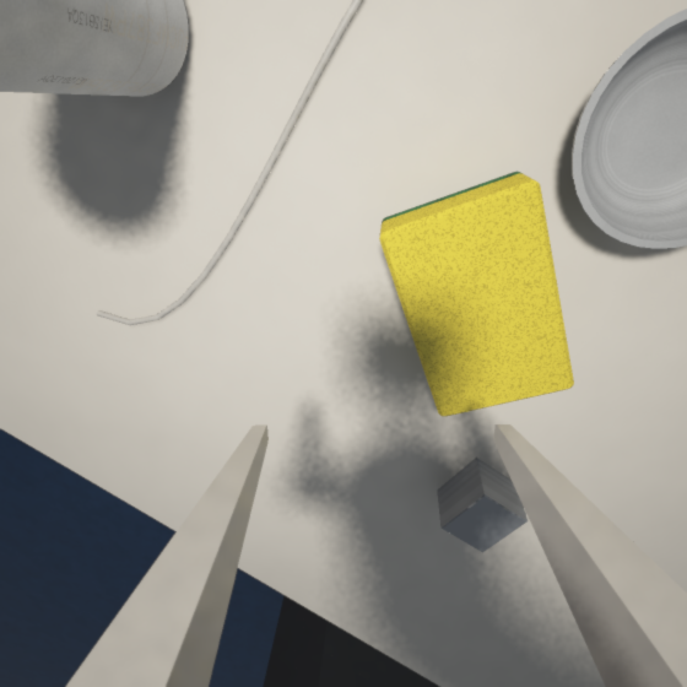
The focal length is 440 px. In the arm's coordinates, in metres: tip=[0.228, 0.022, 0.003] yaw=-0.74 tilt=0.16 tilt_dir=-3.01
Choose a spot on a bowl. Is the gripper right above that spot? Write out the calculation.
Bowl: pixel (638, 141)
Where the gripper would land: (387, 304)
Gap right in the image ≈ 0.098 m
Gap up in the image ≈ 0.078 m
Image right, in the arm's axes = (cos(yaw), sin(yaw)) = (cos(-0.74), sin(-0.74)) = (0.738, -0.674)
Image up, in the arm's axes = (-sin(yaw), cos(yaw)) = (0.674, 0.738)
Move = gap right × image right + gap up × image up = 0.098 × (0.738, -0.674) + 0.078 × (0.674, 0.738) = (0.125, -0.008) m
New position = tip + move = (0.228, 0.022) + (0.125, -0.008) = (0.353, 0.014) m
Distance to move = √(0.125² + (-0.008)²) = 0.125 m
Lined up (within 0.02 m)? 0.125 ≥ 0.02, so no
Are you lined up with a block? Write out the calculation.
Block: pixel (480, 506)
Where the gripper would land: (387, 304)
Gap right in the image ≈ 0.056 m
Gap up in the image ≈ -0.106 m
Image right, in the arm's axes = (cos(yaw), sin(yaw)) = (cos(-0.74), sin(-0.74)) = (0.738, -0.674)
Image up, in the arm's axes = (-sin(yaw), cos(yaw)) = (0.674, 0.738)
Move = gap right × image right + gap up × image up = 0.056 × (0.738, -0.674) + (-0.106) × (0.674, 0.738) = (-0.030, -0.116) m
New position = tip + move = (0.228, 0.022) + (-0.030, -0.116) = (0.198, -0.094) m
Distance to move = √((-0.030)² + (-0.116)²) = 0.120 m
Lined up (within 0.02 m)? 0.120 ≥ 0.02, so no
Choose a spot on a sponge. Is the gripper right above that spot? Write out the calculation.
Sponge: pixel (481, 295)
Where the gripper would land: (387, 304)
Gap right in the image ≈ 0.040 m
Gap up in the image ≈ 0.019 m
Image right, in the arm's axes = (cos(yaw), sin(yaw)) = (cos(-0.74), sin(-0.74)) = (0.738, -0.674)
Image up, in the arm's axes = (-sin(yaw), cos(yaw)) = (0.674, 0.738)
Move = gap right × image right + gap up × image up = 0.040 × (0.738, -0.674) + 0.019 × (0.674, 0.738) = (0.042, -0.013) m
New position = tip + move = (0.228, 0.022) + (0.042, -0.013) = (0.270, 0.009) m
Distance to move = √(0.042² + (-0.013)²) = 0.044 m
Lined up (within 0.02 m)? 0.044 ≥ 0.02, so no
